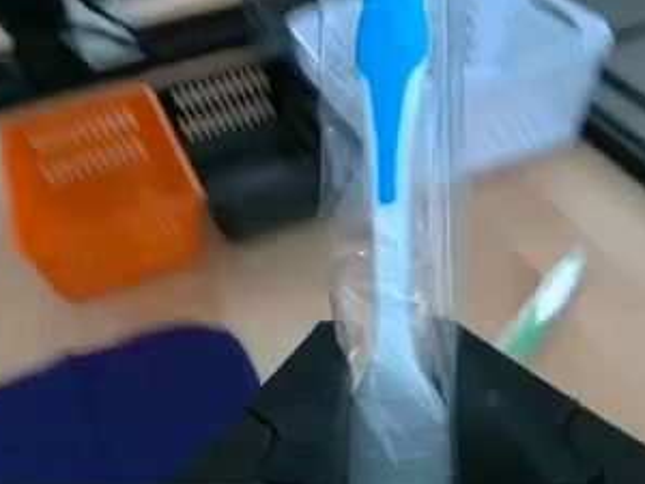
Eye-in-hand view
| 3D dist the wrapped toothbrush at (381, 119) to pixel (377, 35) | 12mm |
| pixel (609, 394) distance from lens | 361mm |
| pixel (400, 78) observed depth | 97mm |
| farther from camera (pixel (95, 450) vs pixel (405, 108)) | pixel (95, 450) |
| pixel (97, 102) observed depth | 505mm |
